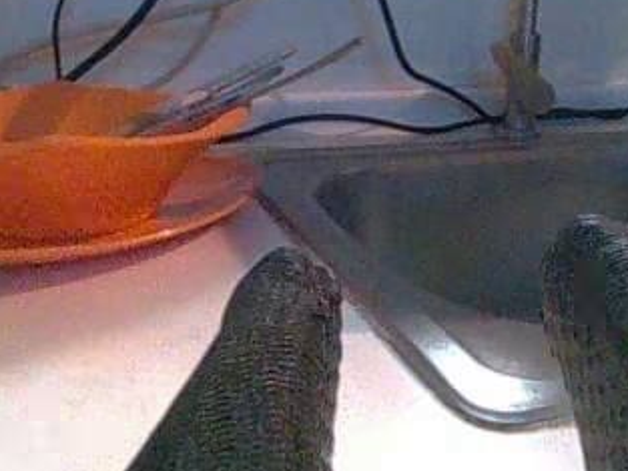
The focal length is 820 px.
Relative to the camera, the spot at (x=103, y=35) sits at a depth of 60.3 centimeters.
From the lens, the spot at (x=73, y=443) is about 25.2 centimeters away.
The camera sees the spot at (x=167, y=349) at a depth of 31.2 centimeters.
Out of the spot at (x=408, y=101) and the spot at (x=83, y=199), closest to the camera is the spot at (x=83, y=199).
